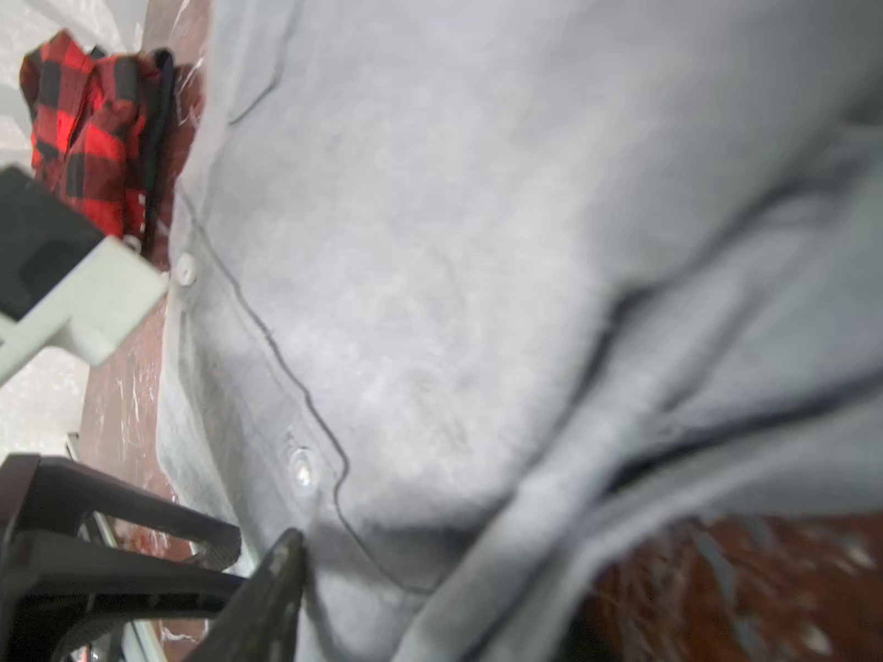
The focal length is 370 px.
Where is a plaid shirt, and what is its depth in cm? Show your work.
Pixel: (76, 157)
Edge pixels: (33, 124), (158, 145)
Apparent span = sqrt((158 - 33)**2 + (145 - 124)**2) = 127 px
Physical span ~ 12.1 cm
Distance = focal length * physical span / apparent span = 370 * 12.1 / 127 = 35.3 cm
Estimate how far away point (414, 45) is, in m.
0.074
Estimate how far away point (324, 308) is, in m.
0.092
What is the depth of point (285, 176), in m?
0.103
